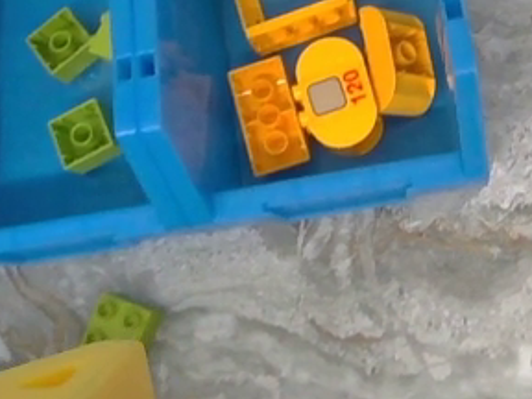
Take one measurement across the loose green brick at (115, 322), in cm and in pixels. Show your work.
Real span ≈ 3.7 cm
Endpoints: (90, 314), (155, 336)
Apparent span = √((155 − 90)² + (336 − 314)²) = 69 px
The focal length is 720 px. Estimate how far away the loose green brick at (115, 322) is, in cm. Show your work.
Distance from the camera = focal length × real span / apparent span = 720 × 3.7 / 69 = 38.6 cm
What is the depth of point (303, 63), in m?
0.40
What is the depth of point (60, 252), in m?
0.39
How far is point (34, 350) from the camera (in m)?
0.41
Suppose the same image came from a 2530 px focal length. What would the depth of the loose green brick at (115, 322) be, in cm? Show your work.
Distance from the camera = focal length × real span / apparent span = 2530 × 3.7 / 69 = 135.7 cm
